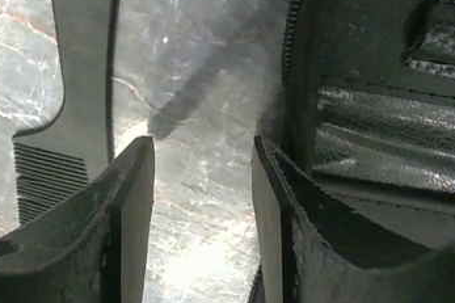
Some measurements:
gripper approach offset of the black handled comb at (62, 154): 0.007 metres
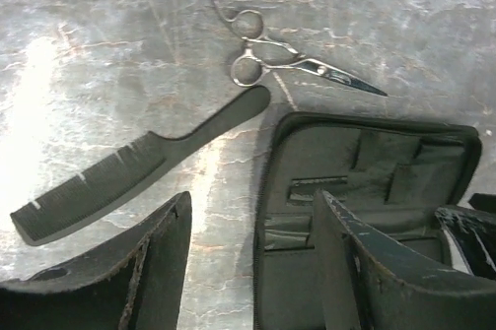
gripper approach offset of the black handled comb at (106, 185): 0.079 metres
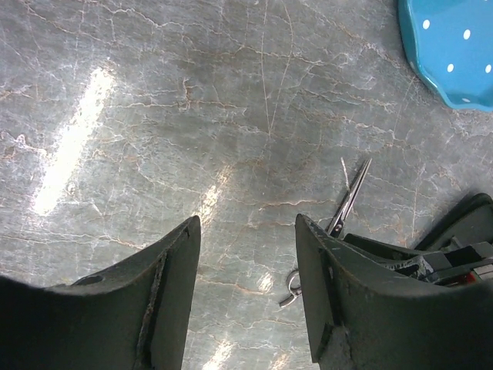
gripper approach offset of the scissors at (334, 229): 0.076 metres
